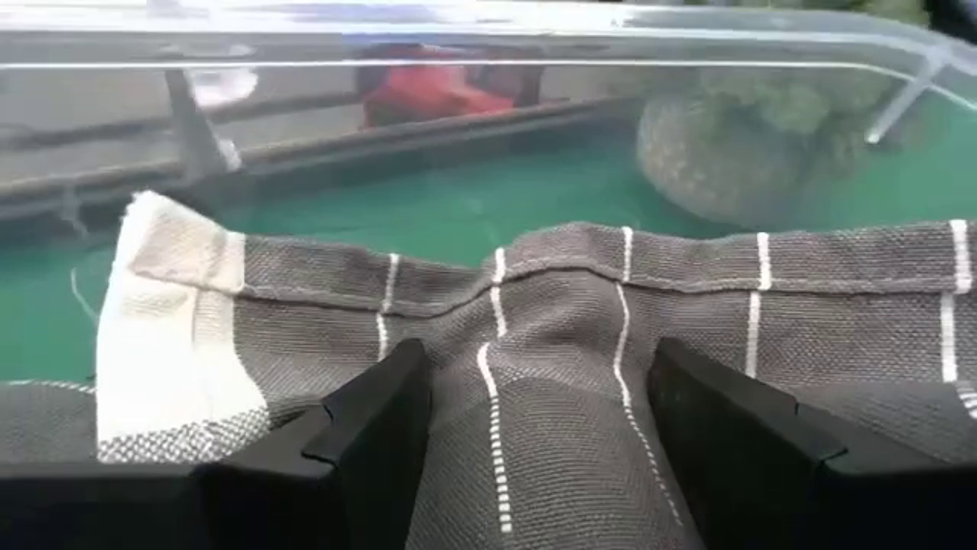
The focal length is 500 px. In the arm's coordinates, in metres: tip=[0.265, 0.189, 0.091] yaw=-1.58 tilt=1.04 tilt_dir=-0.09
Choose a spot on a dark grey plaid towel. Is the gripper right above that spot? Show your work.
Dark grey plaid towel: pixel (612, 367)
Going straight down, the gripper lands at: (539, 365)
Error right in the picture ≈ 0.016 m
Error up in the picture ≈ -0.001 m
Picture right, in the arm's axes = (cos(yaw), sin(yaw)) = (cos(-1.58), sin(-1.58)) = (-0.009, -1.000)
Picture up, in the arm's axes = (-sin(yaw), cos(yaw)) = (1.000, -0.009)
Move = error right × picture right + error up × picture up = 0.016 × (-0.009, -1.000) + (-0.001) × (1.000, -0.009) = (-0.001, -0.016) m
Target = tip + move = (0.265, 0.189) + (-0.001, -0.016) = (0.264, 0.173) m
Length of the move = √((-0.001)² + (-0.016)²) = 0.016 m
Lined up (within 0.02 m)? 0.016 < 0.02, so yes
